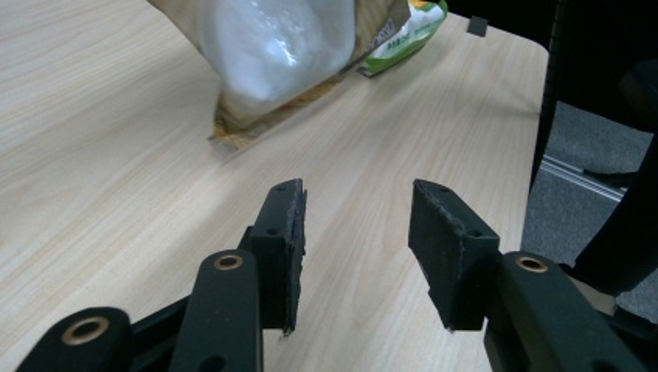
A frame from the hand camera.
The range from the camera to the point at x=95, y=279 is 157 millimetres.
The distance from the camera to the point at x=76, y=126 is 215 millimetres.
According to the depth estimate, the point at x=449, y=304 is 78 millimetres from the camera.
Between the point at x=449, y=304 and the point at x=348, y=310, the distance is 93 millimetres.
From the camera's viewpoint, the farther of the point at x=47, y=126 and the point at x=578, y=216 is the point at x=578, y=216.
